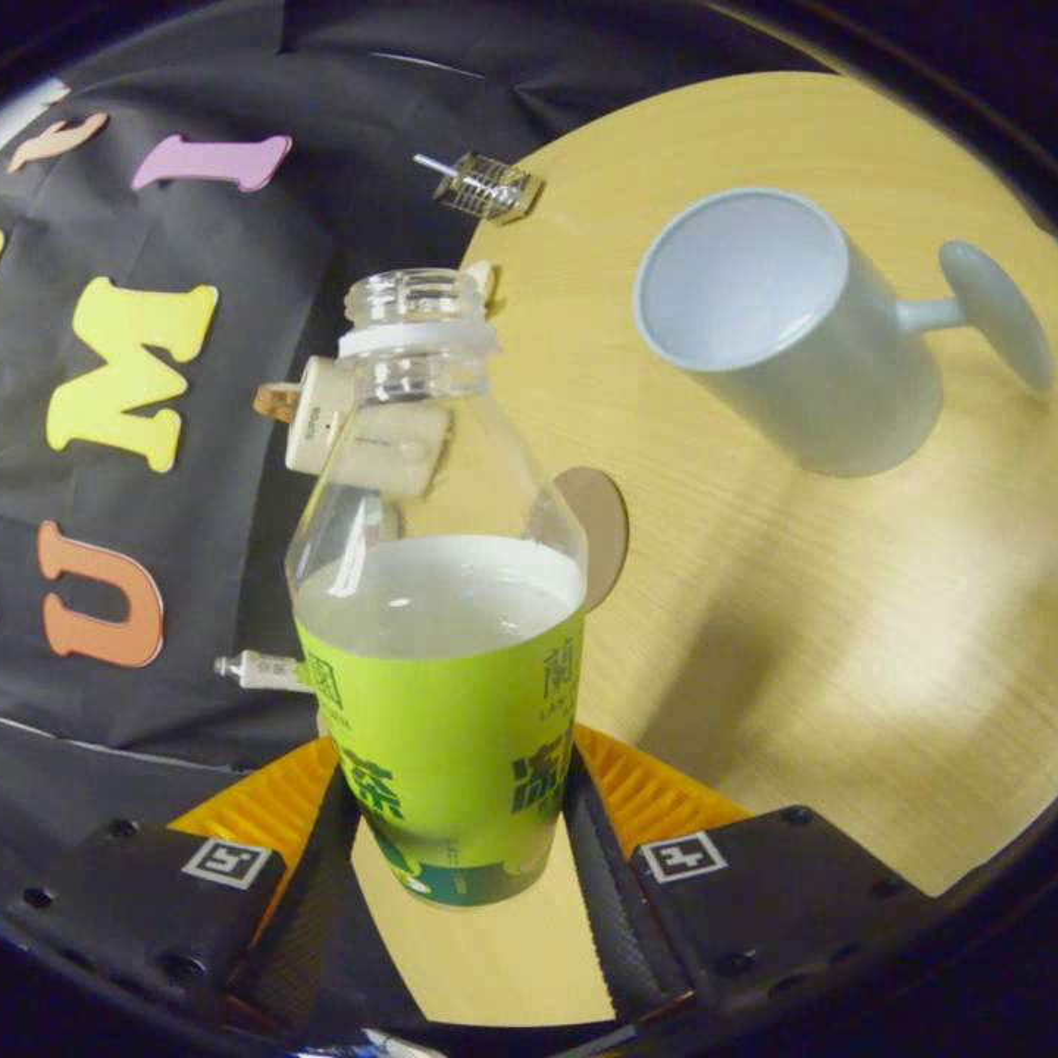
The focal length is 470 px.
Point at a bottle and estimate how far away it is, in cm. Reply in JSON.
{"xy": [440, 541], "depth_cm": 8.2}
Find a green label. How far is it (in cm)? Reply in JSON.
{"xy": [453, 725], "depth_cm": 8.3}
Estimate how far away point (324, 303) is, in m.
0.606
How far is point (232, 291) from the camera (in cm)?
55.3
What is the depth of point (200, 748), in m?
0.829
